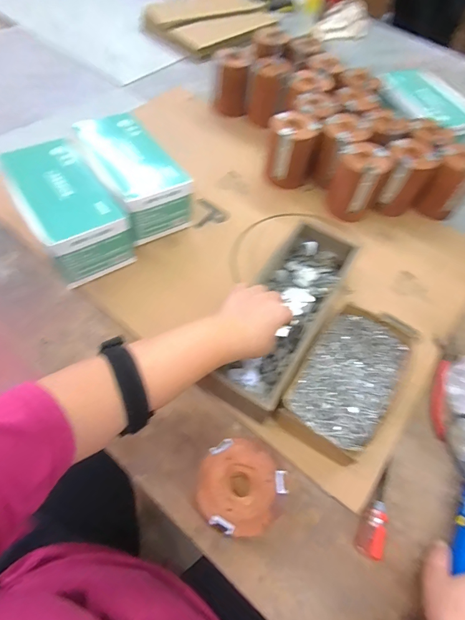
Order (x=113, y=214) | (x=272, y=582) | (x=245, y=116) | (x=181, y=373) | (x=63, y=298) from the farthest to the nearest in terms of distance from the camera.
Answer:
1. (x=245, y=116)
2. (x=63, y=298)
3. (x=113, y=214)
4. (x=272, y=582)
5. (x=181, y=373)

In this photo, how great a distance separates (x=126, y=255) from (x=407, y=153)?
46.5cm

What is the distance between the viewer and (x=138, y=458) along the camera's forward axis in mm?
393

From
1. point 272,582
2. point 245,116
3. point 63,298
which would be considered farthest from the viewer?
point 245,116

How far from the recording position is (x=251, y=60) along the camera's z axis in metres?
0.673

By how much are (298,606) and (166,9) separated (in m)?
1.173

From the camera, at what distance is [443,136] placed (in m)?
0.589

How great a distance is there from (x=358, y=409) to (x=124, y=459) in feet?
0.884

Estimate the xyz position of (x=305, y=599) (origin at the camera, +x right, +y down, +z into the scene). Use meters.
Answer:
(0.071, 0.282, 0.337)

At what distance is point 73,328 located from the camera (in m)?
0.476

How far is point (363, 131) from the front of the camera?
576 mm

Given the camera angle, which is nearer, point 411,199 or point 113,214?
point 113,214

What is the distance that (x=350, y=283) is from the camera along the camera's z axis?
1.766ft

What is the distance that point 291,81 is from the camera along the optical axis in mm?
665

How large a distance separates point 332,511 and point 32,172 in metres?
0.551

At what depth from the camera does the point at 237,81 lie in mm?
680

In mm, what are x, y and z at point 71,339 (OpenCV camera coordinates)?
(-215, 40, 469)

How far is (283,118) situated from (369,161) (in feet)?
0.528

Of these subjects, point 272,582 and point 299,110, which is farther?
point 299,110

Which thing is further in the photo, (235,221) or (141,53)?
(141,53)

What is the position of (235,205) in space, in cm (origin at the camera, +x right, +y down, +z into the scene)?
(0.6, -18.0, 60.7)

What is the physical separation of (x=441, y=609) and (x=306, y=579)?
0.117 metres

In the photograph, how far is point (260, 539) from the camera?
1.203 ft
